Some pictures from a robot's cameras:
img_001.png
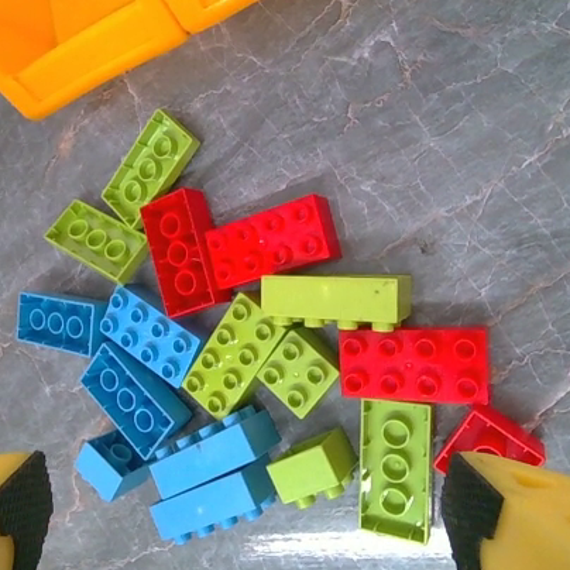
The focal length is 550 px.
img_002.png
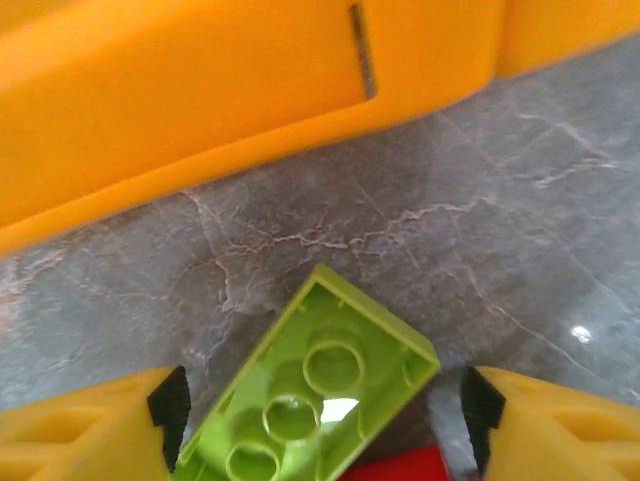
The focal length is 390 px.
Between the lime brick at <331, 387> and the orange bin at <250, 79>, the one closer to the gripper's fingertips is the lime brick.
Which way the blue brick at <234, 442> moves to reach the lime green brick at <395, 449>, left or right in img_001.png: right.
